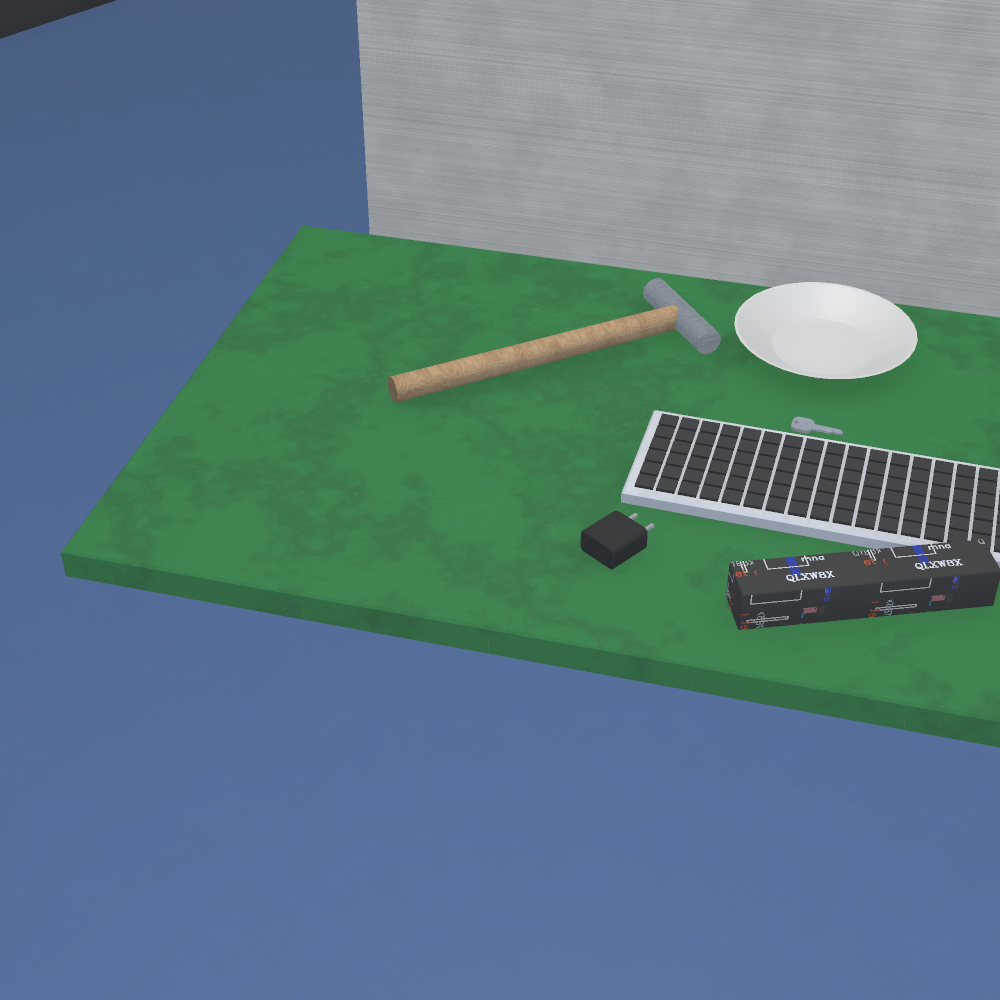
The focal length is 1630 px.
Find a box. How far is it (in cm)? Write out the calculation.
Position in the image: (861, 584)
Opposite edges: (860, 550), (866, 617)
Size in pixels = sqrt((866 - 860)**2 + (617 - 550)**2) = 67 px
Physical size ~ 5.4 cm
Distance = focal length * physical size / size in pixels = 1630 * 5.4 / 67 = 131.4 cm
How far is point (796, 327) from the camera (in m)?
1.64
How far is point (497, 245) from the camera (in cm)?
205.1
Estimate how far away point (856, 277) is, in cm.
194.9
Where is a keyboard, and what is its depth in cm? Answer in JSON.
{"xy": [812, 485], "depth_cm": 141.2}
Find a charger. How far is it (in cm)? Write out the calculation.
Position in the image: (614, 539)
Opposite edges: (589, 555), (638, 523)
Size in pixels = sqrt((638 - 589)**2 + (555 - 523)**2) = 59 px
Physical size ~ 4.9 cm
Distance = focal length * physical size / size in pixels = 1630 * 4.9 / 59 = 135.4 cm
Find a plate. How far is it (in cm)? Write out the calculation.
Position in the image: (825, 330)
Opposite edges: (736, 330), (915, 330)
Size in pixels = 915 - 736 = 179 px
Physical size ~ 17.5 cm
Distance = focal length * physical size / size in pixels = 1630 * 17.5 / 179 = 159.4 cm
